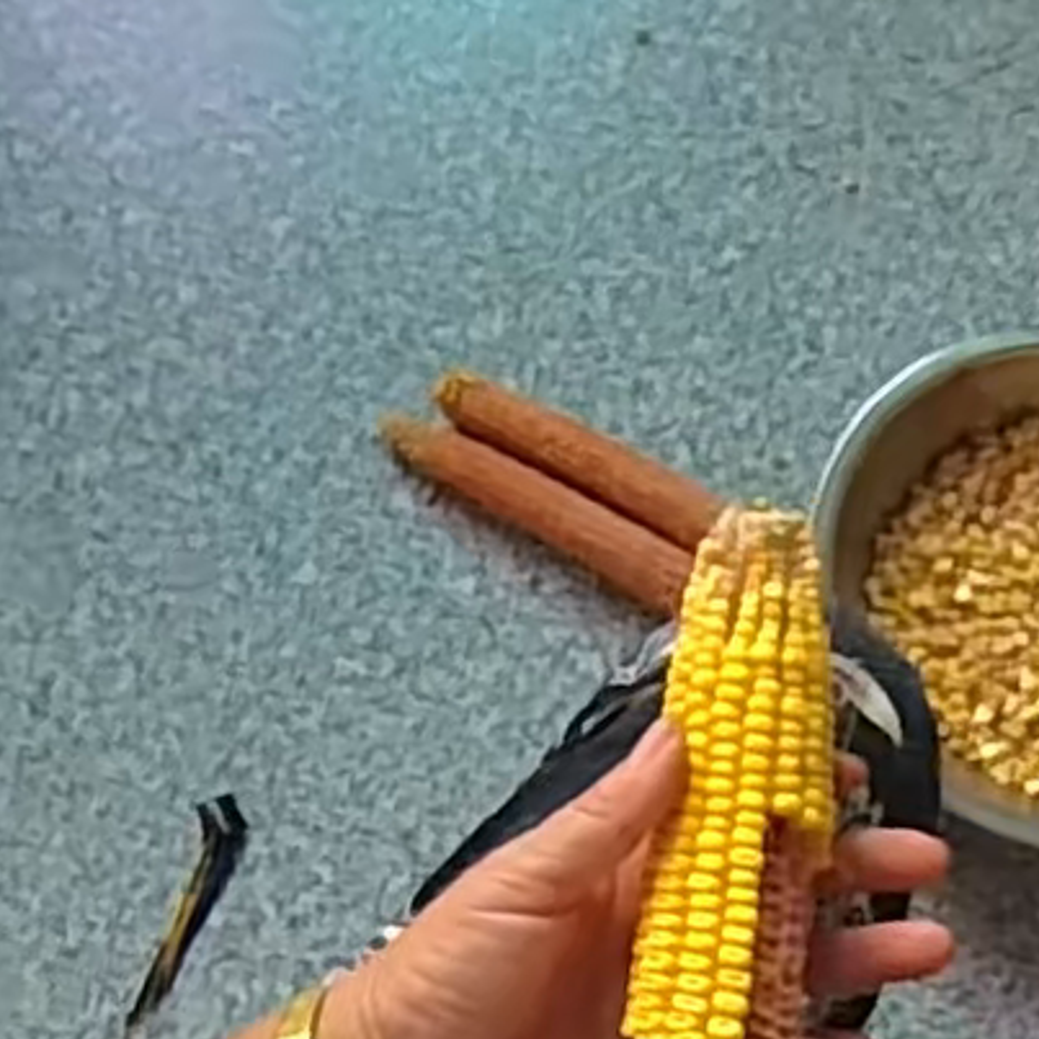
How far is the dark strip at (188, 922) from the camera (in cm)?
84.5
